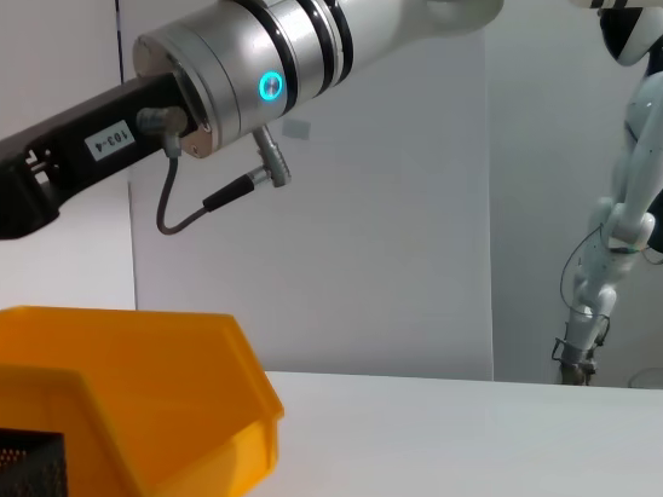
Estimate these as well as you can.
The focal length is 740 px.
Now find how far the trash can @ x=144, y=402 is from the pen holder @ x=12, y=480. Give it in millimeters. Tell me briefly.
About 219 mm, straight-line.
Camera distance of the trash can @ x=144, y=402? Give it in millimeters. Tell me briefly.
492 mm, roughly.
What's the range from the camera to the surface at x=220, y=235? Give it in millimeters. Tell me briefly.
About 808 mm from the camera.
How far does the pen holder @ x=12, y=480 lie from the point of view of this shot? Give it in millimeters. Tell me briefly.
Close to 274 mm.
What's the depth of the surface at x=518, y=240 in this frame? Give it in millimeters. Tell me briefly.
Maybe 2381 mm.
